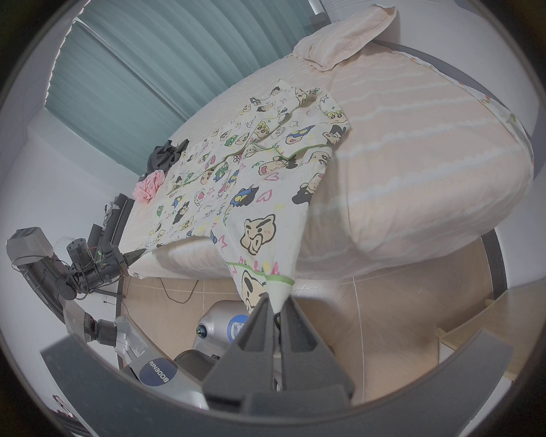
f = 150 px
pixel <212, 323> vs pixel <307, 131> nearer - Pixel <307, 131>
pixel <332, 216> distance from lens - 18.3 cm
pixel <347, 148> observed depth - 20.5 cm
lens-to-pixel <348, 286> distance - 47.4 cm
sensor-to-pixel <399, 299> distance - 37.0 cm
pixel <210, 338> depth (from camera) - 35.4 cm
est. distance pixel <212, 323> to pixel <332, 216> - 45.9 cm
